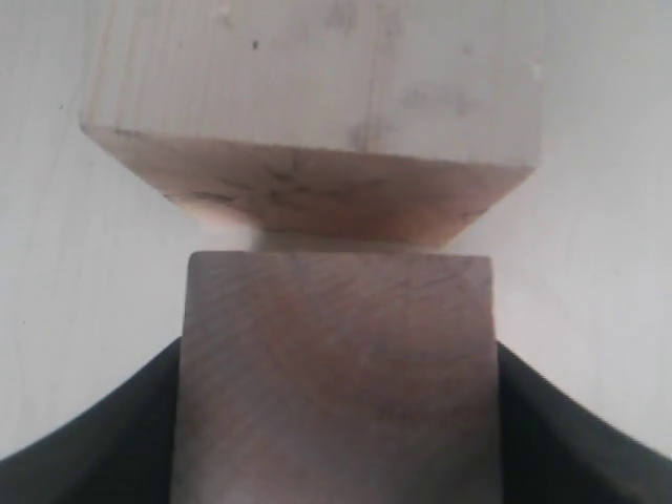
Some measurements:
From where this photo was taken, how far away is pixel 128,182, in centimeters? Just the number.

17.0

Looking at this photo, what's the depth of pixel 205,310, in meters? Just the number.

0.094

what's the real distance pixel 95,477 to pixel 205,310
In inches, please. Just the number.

1.3

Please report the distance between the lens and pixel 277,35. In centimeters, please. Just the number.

8.5

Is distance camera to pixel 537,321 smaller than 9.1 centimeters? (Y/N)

N

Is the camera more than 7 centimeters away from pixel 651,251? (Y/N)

Y

